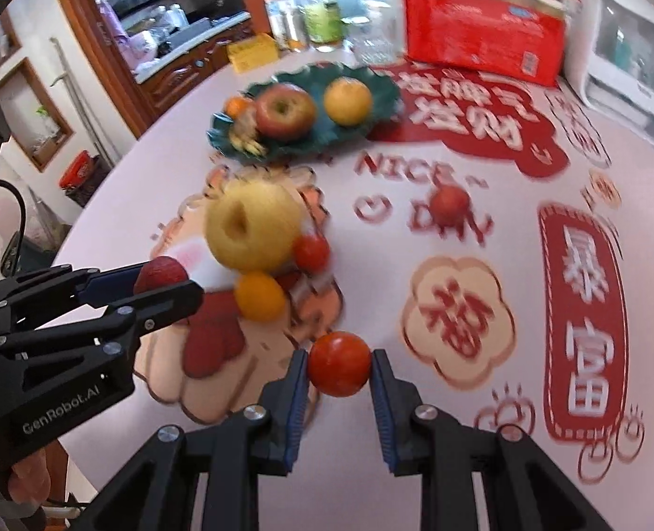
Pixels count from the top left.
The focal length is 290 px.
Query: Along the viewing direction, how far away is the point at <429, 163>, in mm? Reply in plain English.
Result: In camera coordinates, the point at <429, 163> has a depth of 256 millimeters.
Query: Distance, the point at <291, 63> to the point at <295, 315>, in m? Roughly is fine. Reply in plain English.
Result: The point at <291, 63> and the point at <295, 315> are 0.53 meters apart.
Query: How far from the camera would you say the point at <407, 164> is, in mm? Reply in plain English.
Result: The estimated depth of the point at <407, 164> from the camera is 258 millimeters.
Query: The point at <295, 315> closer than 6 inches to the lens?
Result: no
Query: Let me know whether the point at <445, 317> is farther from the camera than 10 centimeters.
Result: yes
